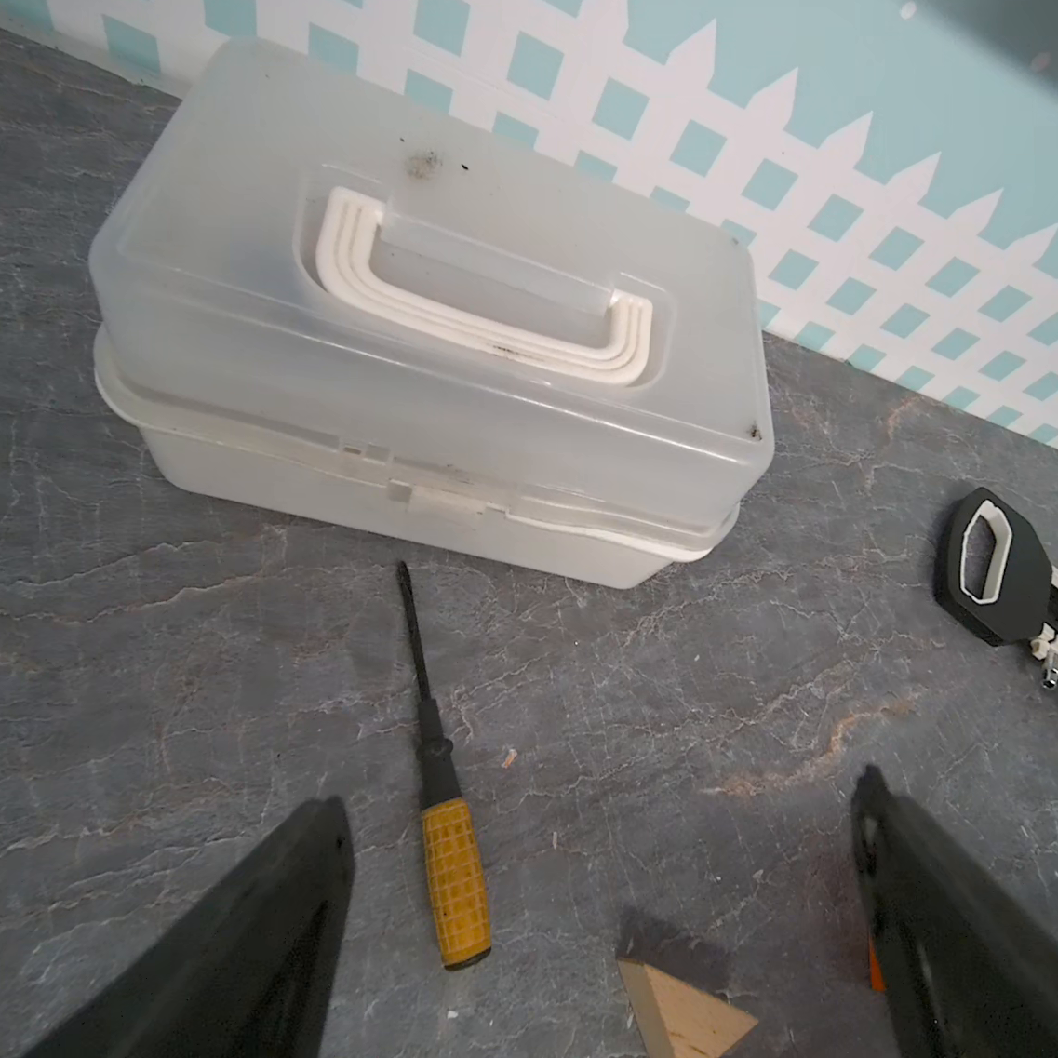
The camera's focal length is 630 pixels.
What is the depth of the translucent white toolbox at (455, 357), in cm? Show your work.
Actual span ≈ 24.0 cm
Edge pixels: (109, 218), (756, 479)
Span in pixels = √((756 − 109)² + (479 − 218)²) = 698 px
Distance = focal length × actual span ÷ span in pixels = 630 × 24.0 ÷ 698 = 21.7 cm
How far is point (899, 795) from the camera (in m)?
0.375
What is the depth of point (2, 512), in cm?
25.7
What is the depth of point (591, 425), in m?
0.237
